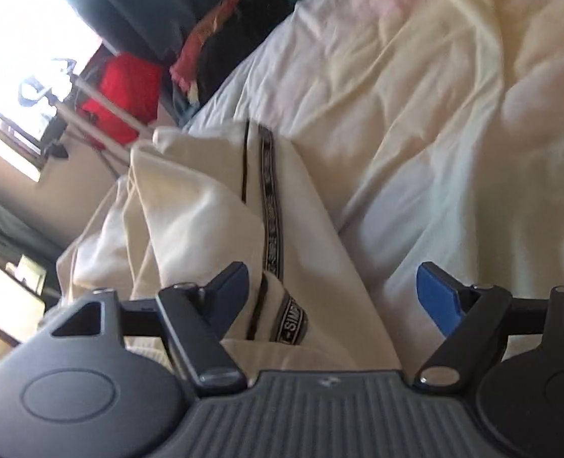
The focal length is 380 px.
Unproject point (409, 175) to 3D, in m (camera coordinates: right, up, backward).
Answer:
(0.090, 0.037, -0.251)

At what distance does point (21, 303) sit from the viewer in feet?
4.307

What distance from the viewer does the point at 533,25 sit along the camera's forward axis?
8.86 inches

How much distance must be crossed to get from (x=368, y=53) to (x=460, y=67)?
0.466ft

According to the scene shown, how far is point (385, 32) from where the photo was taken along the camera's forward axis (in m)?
0.371

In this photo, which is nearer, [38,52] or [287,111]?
[287,111]

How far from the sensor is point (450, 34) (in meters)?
0.290

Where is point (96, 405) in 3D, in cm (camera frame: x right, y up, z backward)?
(-3.1, -3.0, -5.1)

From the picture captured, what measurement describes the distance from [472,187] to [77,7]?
165.2cm

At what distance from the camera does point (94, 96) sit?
45.44 inches

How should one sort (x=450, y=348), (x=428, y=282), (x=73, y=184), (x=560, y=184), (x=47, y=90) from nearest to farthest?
(x=450, y=348) < (x=428, y=282) < (x=560, y=184) < (x=47, y=90) < (x=73, y=184)

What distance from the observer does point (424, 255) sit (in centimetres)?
20.5

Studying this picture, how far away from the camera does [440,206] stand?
0.704 feet

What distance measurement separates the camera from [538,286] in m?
0.152

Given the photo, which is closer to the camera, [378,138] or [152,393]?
[152,393]

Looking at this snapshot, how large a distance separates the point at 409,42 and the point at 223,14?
118.9cm

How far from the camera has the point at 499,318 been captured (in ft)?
0.243

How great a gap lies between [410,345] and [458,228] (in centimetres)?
7.2

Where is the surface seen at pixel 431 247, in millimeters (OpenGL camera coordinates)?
(86, -12, -204)

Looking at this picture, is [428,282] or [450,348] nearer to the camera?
[450,348]

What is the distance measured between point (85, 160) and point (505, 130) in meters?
1.839

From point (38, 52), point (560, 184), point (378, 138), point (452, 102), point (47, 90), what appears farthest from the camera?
point (38, 52)

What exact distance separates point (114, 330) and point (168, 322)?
0.013 meters
